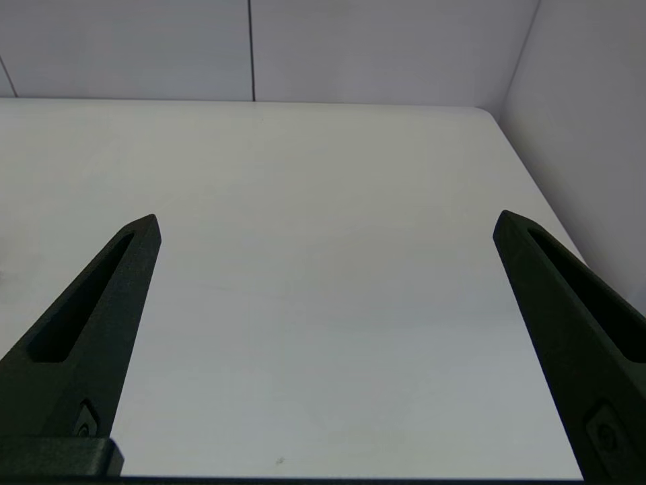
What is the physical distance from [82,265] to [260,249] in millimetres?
190

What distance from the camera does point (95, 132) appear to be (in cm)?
65.6

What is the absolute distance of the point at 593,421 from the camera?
87 millimetres

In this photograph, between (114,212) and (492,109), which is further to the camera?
(492,109)

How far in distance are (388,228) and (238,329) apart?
218 mm

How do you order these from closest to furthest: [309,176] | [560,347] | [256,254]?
[560,347]
[256,254]
[309,176]

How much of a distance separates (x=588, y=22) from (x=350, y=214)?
0.387 m

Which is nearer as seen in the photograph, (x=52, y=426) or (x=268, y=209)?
(x=52, y=426)

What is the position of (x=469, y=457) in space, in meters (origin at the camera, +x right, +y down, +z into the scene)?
(0.105, 0.155, 0.322)

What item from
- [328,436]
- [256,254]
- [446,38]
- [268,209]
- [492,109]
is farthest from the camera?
[492,109]

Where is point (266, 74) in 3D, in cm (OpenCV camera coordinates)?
(-9.7, -28.2, 72.4)

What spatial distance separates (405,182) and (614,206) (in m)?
0.235

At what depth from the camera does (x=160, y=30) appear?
669 millimetres

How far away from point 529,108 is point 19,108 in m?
0.844

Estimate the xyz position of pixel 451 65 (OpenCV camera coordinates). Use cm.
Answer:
(21.0, -29.1, 73.3)

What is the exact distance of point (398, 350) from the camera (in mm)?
388

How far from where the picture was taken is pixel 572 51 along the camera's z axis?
60.3 centimetres

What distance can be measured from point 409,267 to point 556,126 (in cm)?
34.0

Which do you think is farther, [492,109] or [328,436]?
[492,109]

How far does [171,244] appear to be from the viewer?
47.2 centimetres

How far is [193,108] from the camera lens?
0.729 metres

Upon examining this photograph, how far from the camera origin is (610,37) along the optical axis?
536 mm

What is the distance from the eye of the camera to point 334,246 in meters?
0.486
